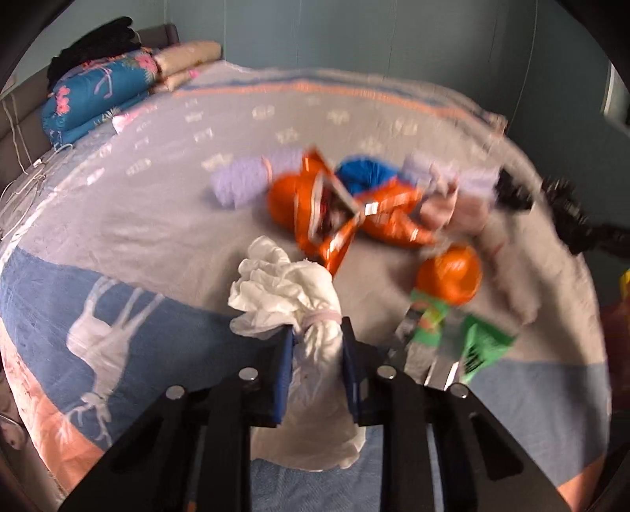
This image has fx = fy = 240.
<question>Please tell me the depth of the point at (309, 305) as seen from the camera. Report lengths in inches.</question>
<answer>4.8 inches</answer>
<question>Please tell me the depth of the orange snack wrapper located at (335, 213) as seen from the camera. Report lengths in inches.</question>
<answer>7.5 inches</answer>
<question>Please tell me the depth of the point at (376, 459) as seen from the camera. Report lengths in inches.</question>
<answer>4.4 inches</answer>
<question>Please tell me the depth of the point at (434, 84) as seen from the camera. Report lengths in inches.</question>
<answer>41.4 inches</answer>
<question>Please tell me the depth of the point at (288, 431) as seen from the camera. Report lengths in inches.</question>
<answer>3.7 inches</answer>
